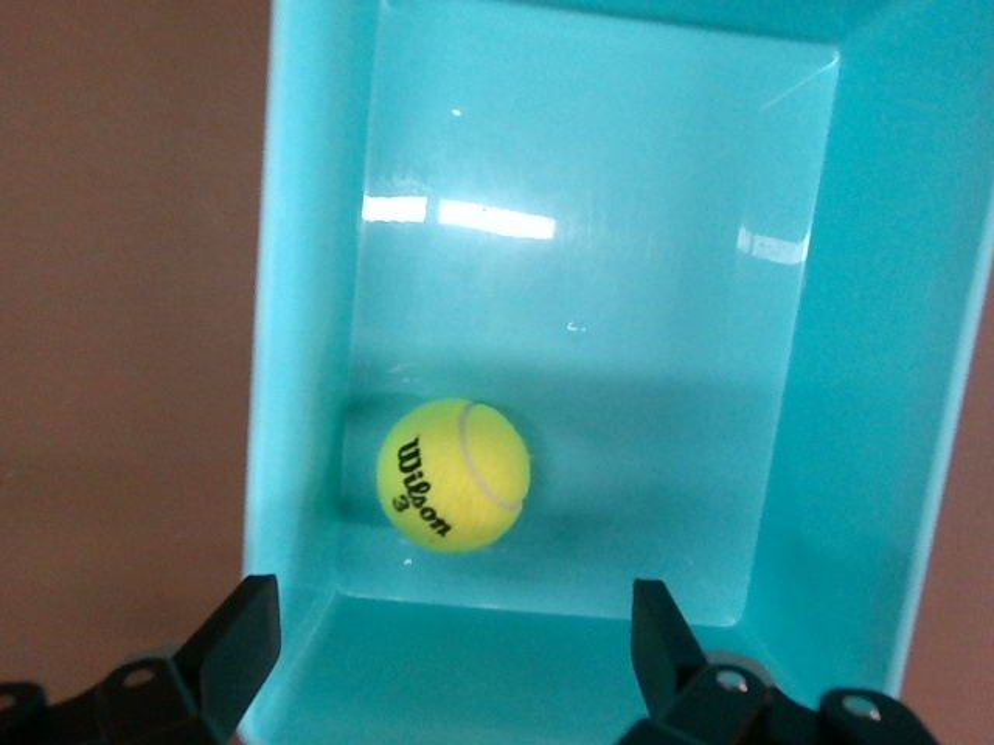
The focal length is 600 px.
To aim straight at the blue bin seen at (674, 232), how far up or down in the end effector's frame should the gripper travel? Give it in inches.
4.5 in up

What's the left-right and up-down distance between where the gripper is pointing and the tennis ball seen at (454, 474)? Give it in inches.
0.3 in left, 0.5 in up

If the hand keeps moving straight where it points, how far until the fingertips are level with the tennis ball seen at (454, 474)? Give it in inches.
3.0 in

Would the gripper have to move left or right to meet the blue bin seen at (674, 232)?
right

